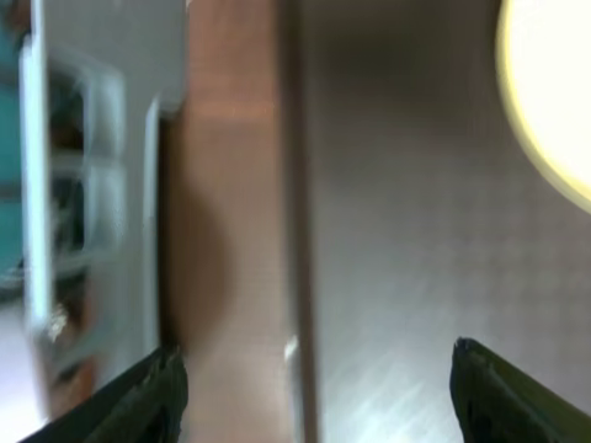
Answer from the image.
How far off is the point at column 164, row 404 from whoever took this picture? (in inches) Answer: Approx. 3.3 inches
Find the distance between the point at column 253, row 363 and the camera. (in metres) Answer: Approx. 0.242 metres
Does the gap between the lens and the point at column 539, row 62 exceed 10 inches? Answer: Nope
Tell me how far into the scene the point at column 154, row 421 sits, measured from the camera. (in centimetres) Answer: Approx. 8.0 centimetres
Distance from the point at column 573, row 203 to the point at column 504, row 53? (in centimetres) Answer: Approx. 8.5 centimetres
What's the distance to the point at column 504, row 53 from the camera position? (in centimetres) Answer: Approx. 19.8 centimetres
